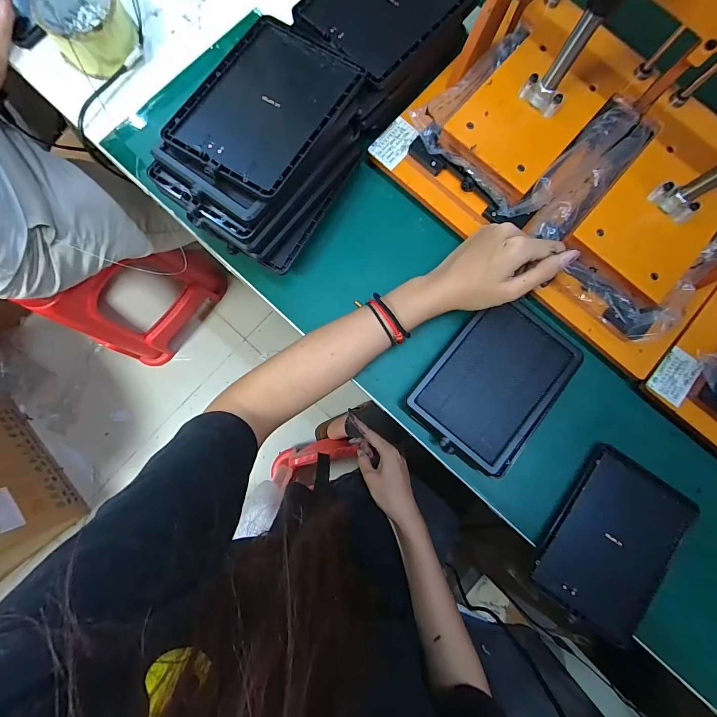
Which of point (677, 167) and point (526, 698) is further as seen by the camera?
point (526, 698)

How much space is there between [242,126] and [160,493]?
30.9 cm

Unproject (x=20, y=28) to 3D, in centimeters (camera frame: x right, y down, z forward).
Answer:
(-38.4, -37.5, 38.9)

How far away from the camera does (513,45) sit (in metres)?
0.353

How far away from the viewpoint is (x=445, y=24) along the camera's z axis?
1.141 ft

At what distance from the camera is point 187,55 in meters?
0.400

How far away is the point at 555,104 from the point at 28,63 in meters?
0.578

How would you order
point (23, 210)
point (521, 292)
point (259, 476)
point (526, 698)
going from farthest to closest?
point (259, 476), point (23, 210), point (526, 698), point (521, 292)

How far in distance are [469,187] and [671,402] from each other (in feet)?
0.979

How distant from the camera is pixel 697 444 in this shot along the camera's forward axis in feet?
1.159

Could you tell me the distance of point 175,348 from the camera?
3.640ft

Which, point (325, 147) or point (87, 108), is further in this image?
point (87, 108)

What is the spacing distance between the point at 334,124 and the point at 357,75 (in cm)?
4.9

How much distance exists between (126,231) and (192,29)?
1.105 ft

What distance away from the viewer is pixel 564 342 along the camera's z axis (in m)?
0.359

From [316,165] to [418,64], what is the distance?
0.161m

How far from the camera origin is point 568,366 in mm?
361

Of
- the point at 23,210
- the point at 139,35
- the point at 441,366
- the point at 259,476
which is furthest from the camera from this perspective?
the point at 259,476

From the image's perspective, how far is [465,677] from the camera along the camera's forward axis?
0.353 m

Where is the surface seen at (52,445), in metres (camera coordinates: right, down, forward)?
(-0.948, 0.268, 1.061)

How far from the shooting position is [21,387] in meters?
1.084

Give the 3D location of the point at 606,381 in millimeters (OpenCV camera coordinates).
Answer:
(267, 24, 370)

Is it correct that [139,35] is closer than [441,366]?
No
